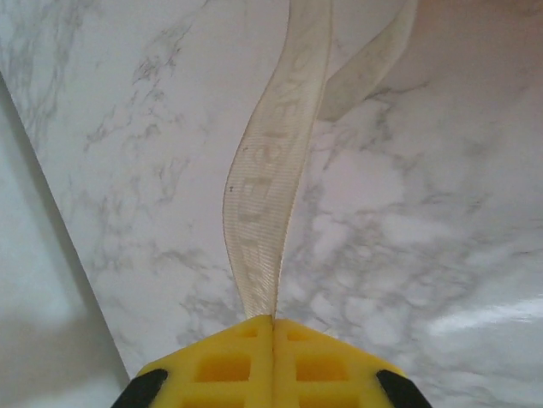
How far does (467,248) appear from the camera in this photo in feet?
0.608

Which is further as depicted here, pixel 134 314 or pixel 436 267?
pixel 134 314

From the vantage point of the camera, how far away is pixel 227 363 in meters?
0.071

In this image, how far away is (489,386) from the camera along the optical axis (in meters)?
0.192

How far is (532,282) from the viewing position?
0.170 meters

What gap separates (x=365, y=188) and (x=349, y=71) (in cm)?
7.2

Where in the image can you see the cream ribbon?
(267,195)

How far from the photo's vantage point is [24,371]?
0.459 metres

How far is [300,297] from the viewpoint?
0.262 metres

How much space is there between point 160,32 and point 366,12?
0.188 meters

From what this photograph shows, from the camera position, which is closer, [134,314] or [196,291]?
[196,291]

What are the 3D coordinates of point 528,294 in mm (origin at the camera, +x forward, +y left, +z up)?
(172, -133, -47)

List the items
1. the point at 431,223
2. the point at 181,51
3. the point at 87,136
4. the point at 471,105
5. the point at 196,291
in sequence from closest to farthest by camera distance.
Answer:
1. the point at 471,105
2. the point at 431,223
3. the point at 181,51
4. the point at 196,291
5. the point at 87,136

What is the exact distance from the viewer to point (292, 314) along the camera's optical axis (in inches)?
10.64

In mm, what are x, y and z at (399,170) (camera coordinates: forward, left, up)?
(199, -76, 20)

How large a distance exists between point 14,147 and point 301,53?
1.889 ft

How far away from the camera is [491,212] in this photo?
17.5cm

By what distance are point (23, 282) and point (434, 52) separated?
1.953ft
